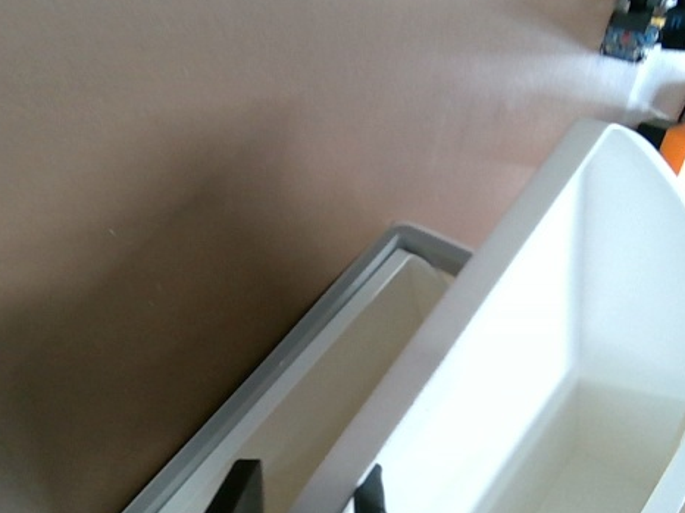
Who is nearer to the camera, point <541, 65> or point <116, 115>? Reply in plain English.
Point <116, 115> sits closer.
Who is nearer to the camera, point <15, 52> or point <272, 481>? Reply in plain English.
Point <15, 52> sits closer.
Who is nearer to the camera, point <224, 25> or point <346, 340>? Reply in plain English.
Point <224, 25> sits closer.
Say the depth of point <518, 13>. Reply in plain English.
The camera is 400 mm from point <518, 13>.
Estimate the true distance between point <346, 340> and point <224, 25>. Reply in plain English.
Roughly 202 mm.
